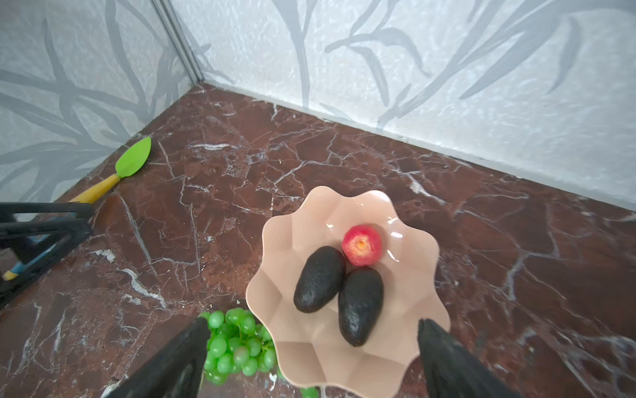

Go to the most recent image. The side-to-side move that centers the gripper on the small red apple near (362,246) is 3.0 inches to the right.
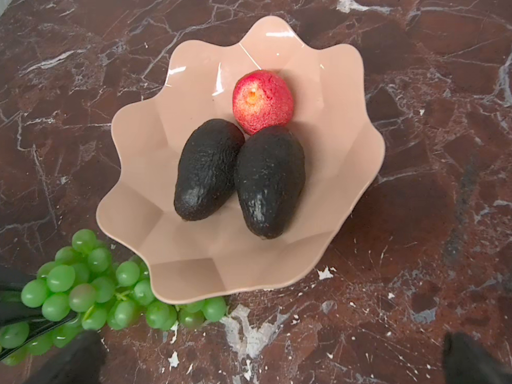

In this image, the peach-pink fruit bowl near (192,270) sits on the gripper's left.
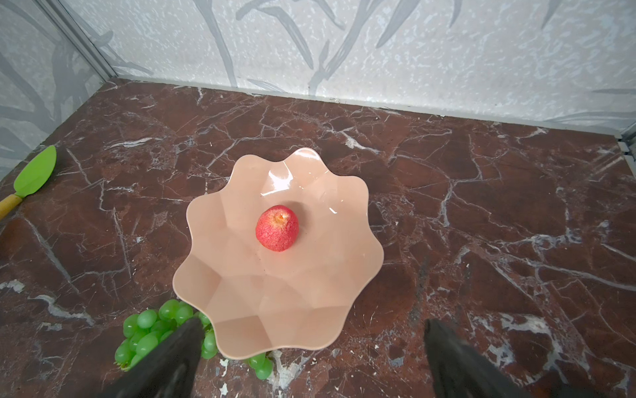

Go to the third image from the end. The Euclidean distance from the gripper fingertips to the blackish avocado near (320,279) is 8.2 inches.
